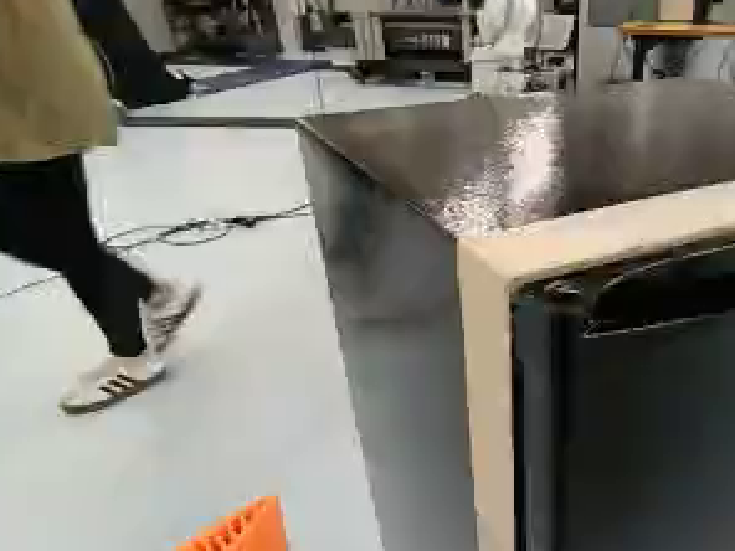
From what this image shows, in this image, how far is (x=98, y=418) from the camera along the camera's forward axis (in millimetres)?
1616

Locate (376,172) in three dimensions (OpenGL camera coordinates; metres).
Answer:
(0.008, 0.062, -0.402)

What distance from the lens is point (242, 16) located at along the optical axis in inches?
318.59

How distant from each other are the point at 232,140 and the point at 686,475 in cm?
442.7

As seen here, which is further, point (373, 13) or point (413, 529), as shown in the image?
point (373, 13)

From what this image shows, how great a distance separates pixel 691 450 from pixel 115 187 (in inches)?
142.22

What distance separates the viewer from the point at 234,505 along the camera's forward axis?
1.25m

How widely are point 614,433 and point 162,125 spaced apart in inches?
202.70

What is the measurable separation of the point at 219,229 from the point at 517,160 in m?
2.54

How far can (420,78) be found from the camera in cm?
624.2

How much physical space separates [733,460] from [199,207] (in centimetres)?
304.9

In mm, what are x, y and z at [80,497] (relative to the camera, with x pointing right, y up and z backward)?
(-576, -466, -1344)

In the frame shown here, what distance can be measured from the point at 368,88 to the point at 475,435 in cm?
592.4

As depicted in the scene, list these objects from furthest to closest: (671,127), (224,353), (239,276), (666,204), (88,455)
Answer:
(239,276), (224,353), (88,455), (671,127), (666,204)

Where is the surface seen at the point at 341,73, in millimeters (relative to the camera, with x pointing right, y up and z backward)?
(-195, 2038, -6878)

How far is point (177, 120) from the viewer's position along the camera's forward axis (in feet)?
16.92

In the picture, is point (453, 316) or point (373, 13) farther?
point (373, 13)

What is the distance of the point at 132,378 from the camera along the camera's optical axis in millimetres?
1716

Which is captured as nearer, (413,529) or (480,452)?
(480,452)

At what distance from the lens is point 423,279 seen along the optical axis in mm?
349

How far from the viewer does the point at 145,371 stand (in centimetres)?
173.6

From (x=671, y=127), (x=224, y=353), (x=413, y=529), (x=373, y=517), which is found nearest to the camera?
(x=671, y=127)

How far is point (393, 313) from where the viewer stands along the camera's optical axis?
433mm
